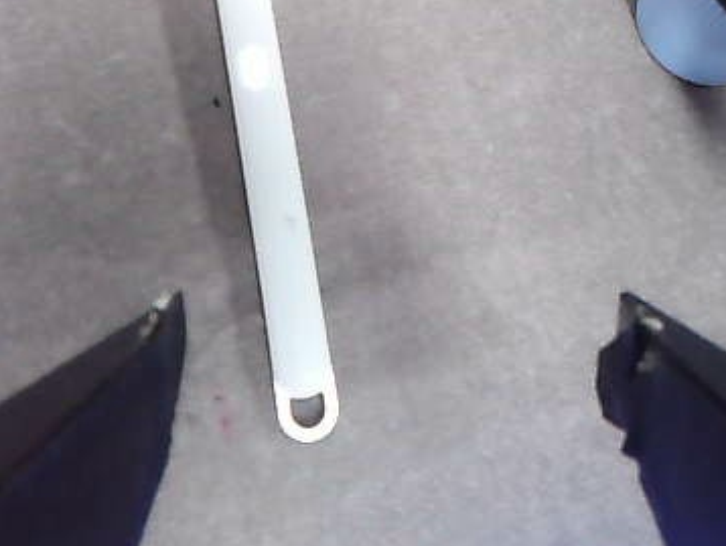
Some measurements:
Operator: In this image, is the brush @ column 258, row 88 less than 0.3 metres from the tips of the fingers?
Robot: yes
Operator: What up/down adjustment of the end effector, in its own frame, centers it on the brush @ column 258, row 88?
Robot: down: 0.021 metres
